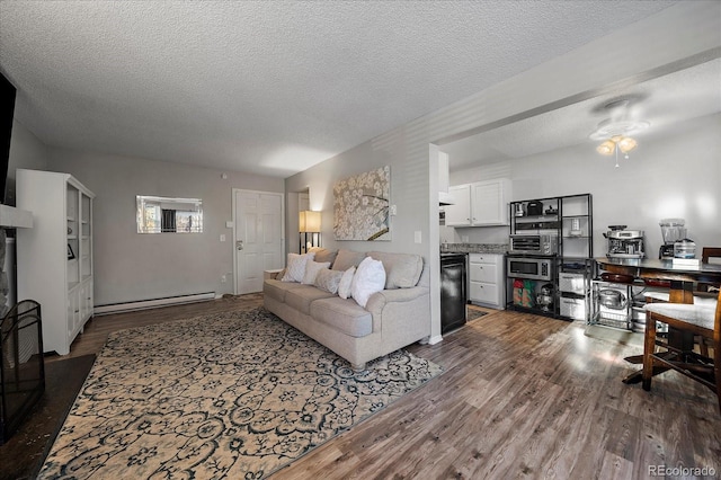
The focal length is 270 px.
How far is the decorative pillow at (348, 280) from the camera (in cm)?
284.4
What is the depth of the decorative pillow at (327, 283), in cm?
312.7
